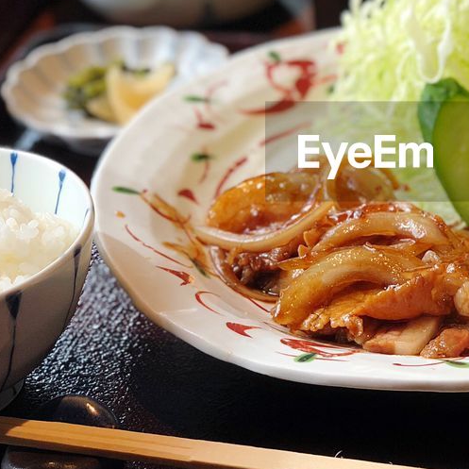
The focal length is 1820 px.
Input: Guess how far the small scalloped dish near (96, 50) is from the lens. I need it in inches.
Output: roughly 28.9in
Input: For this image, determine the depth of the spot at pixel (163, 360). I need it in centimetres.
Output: roughly 56.2cm
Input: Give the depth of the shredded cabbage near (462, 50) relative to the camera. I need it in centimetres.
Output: roughly 67.1cm
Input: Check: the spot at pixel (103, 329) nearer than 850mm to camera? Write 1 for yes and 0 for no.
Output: 1
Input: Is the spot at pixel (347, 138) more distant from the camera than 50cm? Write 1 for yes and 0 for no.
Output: 1
